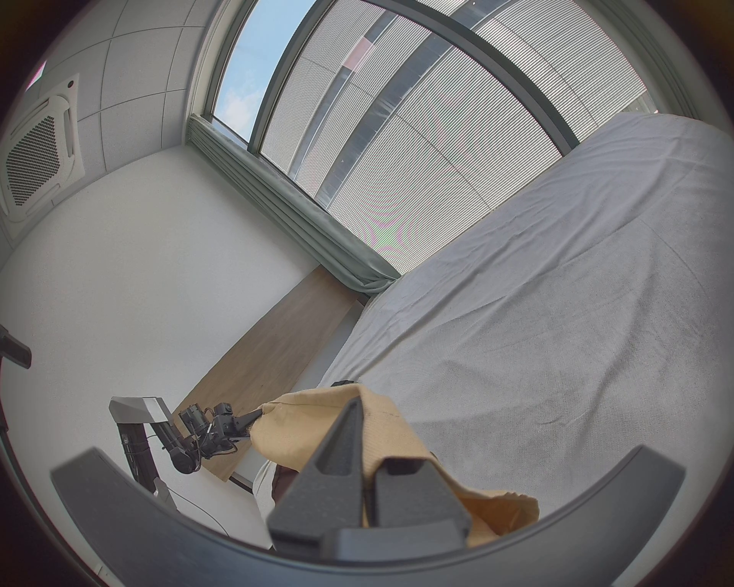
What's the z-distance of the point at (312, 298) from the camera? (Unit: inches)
approximately 52.3 in
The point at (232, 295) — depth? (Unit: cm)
approximately 106.7 cm
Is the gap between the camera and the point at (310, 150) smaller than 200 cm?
yes
